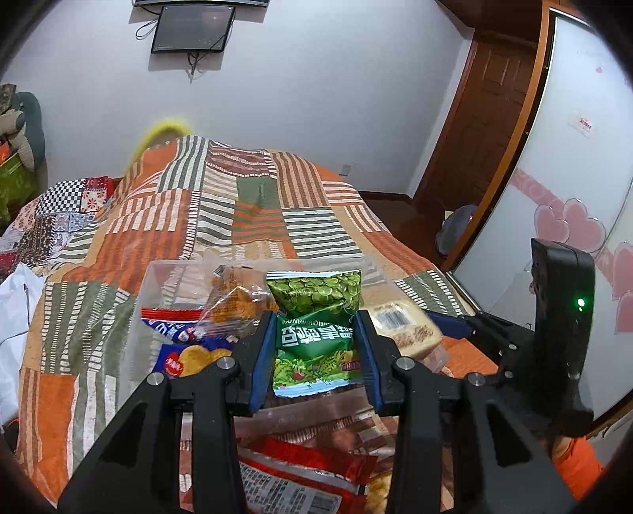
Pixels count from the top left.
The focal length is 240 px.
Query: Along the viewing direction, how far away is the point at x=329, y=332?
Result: Its depth is about 118 millimetres.
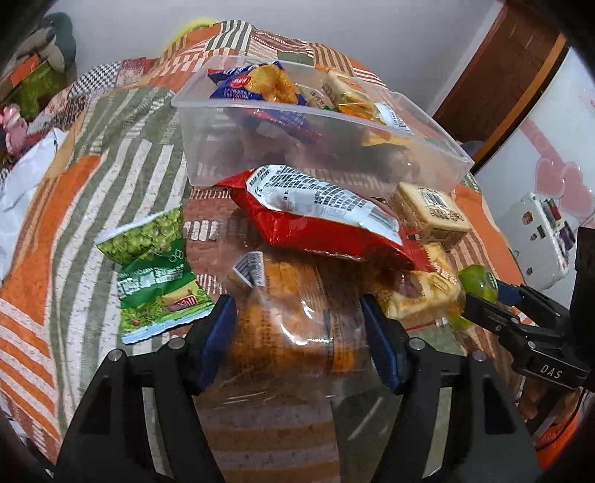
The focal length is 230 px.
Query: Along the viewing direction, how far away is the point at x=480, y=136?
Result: Its depth is about 1315 millimetres.
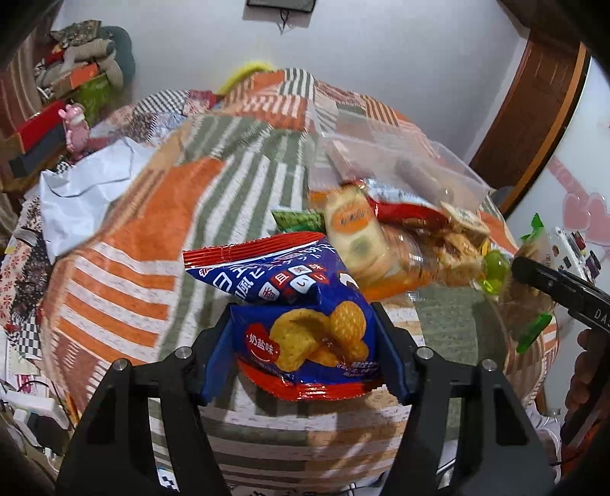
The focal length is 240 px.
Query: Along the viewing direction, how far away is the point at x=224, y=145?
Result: Its depth is about 292 millimetres.
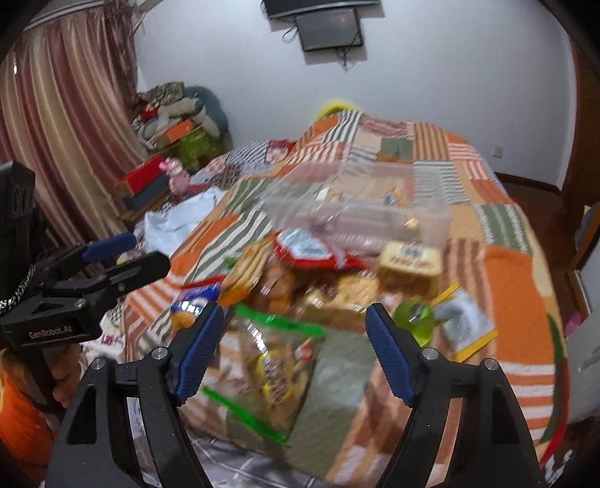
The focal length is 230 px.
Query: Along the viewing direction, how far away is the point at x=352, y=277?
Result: Its depth is about 222 millimetres.
